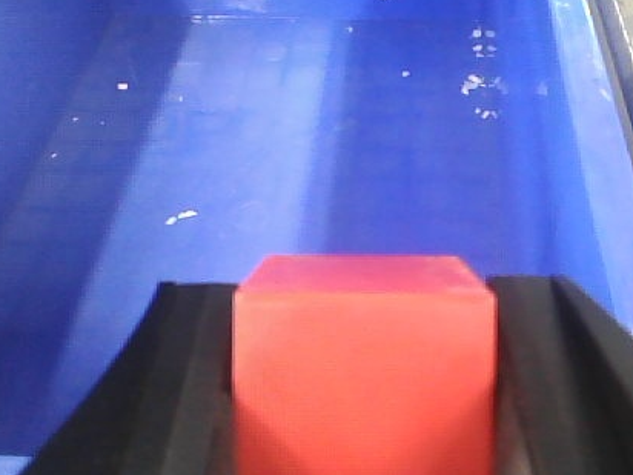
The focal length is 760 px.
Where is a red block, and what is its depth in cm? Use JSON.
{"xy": [366, 354], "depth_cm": 9.4}
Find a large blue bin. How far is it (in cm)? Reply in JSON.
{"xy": [182, 46], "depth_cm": 60.9}
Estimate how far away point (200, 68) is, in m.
0.59
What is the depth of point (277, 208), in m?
0.48
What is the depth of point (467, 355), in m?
0.09
